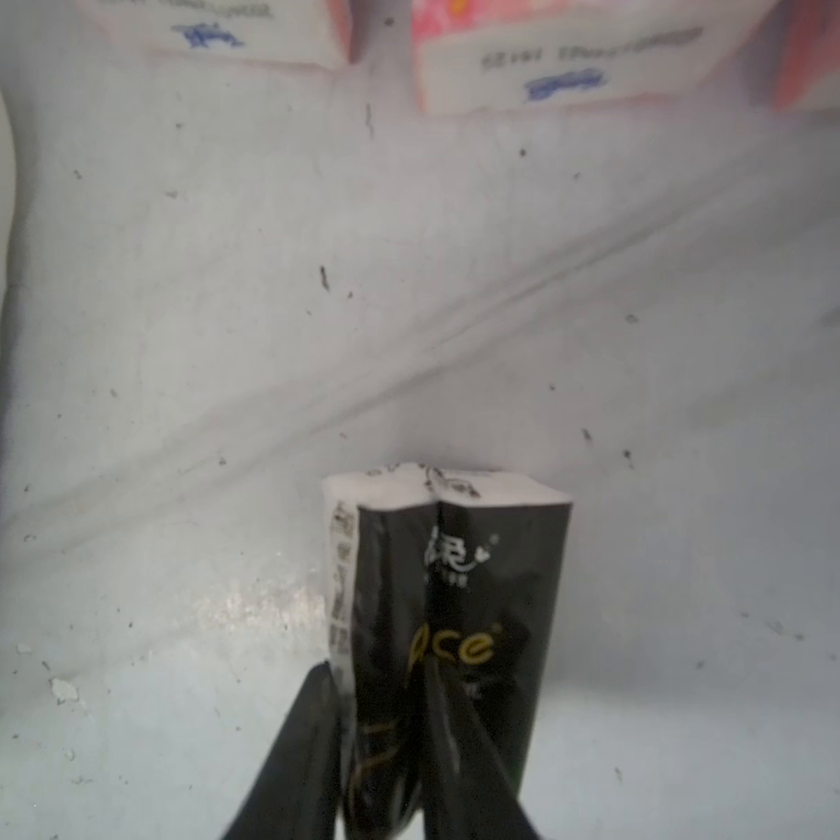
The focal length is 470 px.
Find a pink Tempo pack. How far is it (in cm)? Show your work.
Position in the image: (500, 54)
Endpoints: (414, 57), (727, 57)
Size in the image = 727 - 414 = 313 px
Real size ~ 5.2 cm
Depth = focal length * real size / size in the image = 470 * 5.2 / 313 = 7.8 cm
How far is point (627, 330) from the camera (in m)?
0.098
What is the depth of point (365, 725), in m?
0.073
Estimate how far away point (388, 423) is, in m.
0.107
